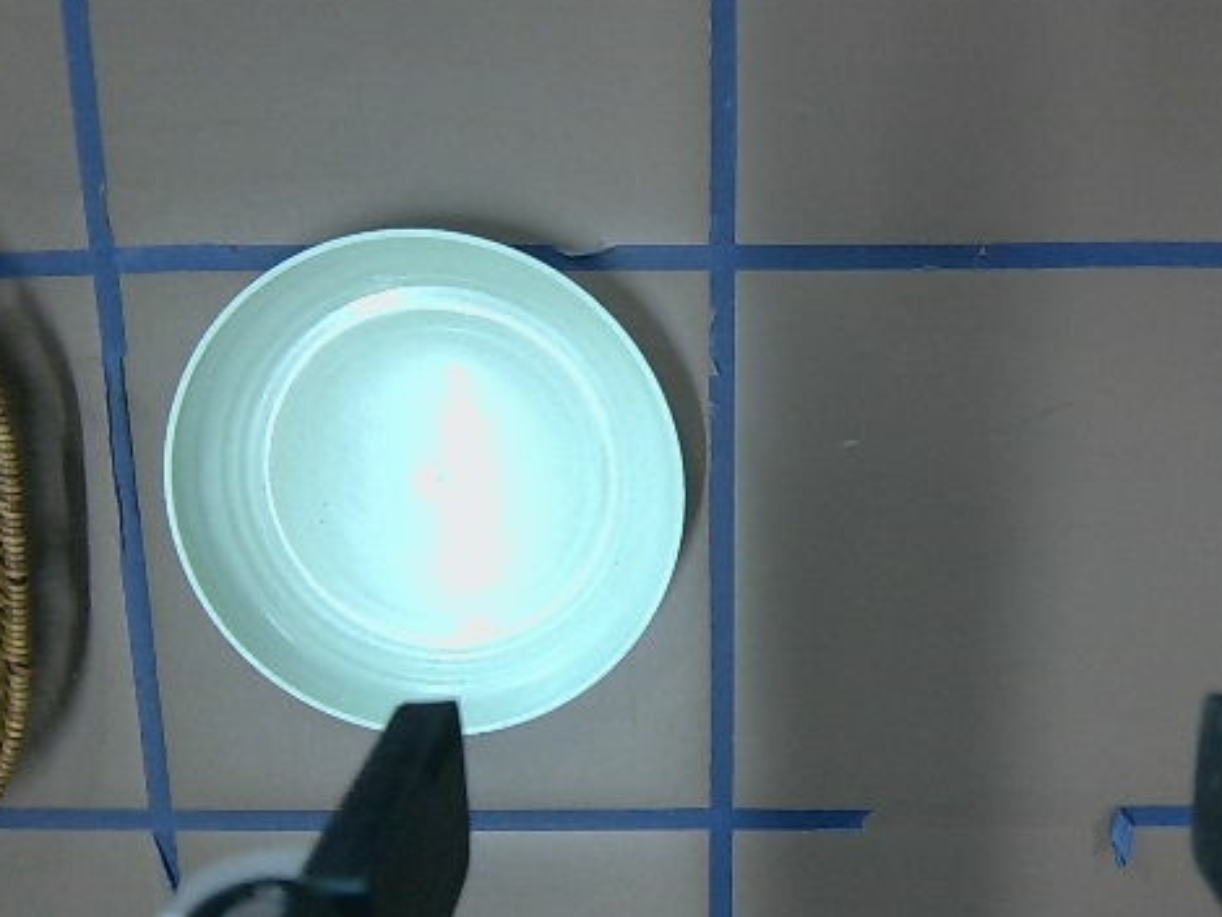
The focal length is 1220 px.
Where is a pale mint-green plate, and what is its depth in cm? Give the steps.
Pixel: (426, 472)
Endpoints: (164, 466), (680, 492)
Apparent span = sqrt((680 - 164)^2 + (492 - 466)^2) = 517 px
True span: about 19.4 cm
Distance from the camera = focal length * true span / apparent span = 1220 * 19.4 / 517 = 45.8 cm
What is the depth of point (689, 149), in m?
0.456
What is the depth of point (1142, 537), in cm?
48.7
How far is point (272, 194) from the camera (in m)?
0.459
